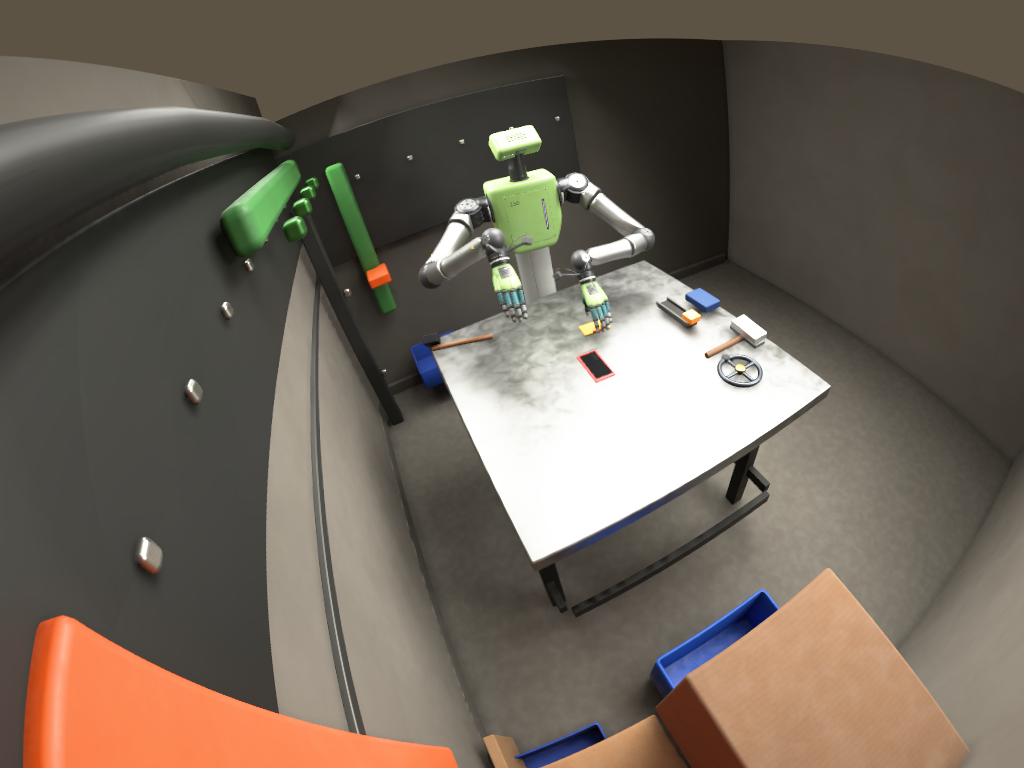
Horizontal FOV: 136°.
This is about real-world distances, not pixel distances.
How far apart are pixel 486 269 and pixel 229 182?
180.1 cm

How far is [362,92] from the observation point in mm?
1788

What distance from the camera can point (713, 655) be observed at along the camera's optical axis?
128.8 centimetres

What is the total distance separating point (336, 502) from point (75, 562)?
920 mm

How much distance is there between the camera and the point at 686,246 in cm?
315.1

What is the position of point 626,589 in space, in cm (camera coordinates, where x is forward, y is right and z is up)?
(138.0, 40.7, -73.0)

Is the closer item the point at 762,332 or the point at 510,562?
the point at 762,332

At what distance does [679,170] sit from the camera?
2.729m

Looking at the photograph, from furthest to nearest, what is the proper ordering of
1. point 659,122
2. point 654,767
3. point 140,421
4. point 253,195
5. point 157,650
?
point 659,122 > point 253,195 > point 654,767 > point 140,421 > point 157,650

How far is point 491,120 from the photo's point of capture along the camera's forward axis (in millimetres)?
2099

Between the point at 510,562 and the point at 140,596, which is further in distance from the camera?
the point at 510,562

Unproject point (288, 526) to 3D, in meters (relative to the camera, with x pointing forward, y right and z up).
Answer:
(0.753, -0.447, -0.285)

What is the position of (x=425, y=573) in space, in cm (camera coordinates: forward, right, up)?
(177.5, -38.6, -84.5)

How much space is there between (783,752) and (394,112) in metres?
2.671

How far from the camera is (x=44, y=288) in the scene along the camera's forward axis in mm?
256

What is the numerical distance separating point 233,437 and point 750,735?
0.923 m

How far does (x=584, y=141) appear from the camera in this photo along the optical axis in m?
2.383

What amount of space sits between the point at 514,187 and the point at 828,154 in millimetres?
2172

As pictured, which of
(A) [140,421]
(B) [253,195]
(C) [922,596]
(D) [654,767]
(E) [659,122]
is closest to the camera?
(A) [140,421]

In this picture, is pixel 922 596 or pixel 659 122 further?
pixel 659 122

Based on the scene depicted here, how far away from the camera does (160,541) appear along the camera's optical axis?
13.81 inches

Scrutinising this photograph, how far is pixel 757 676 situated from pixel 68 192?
0.933 metres

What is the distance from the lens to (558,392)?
1.331m
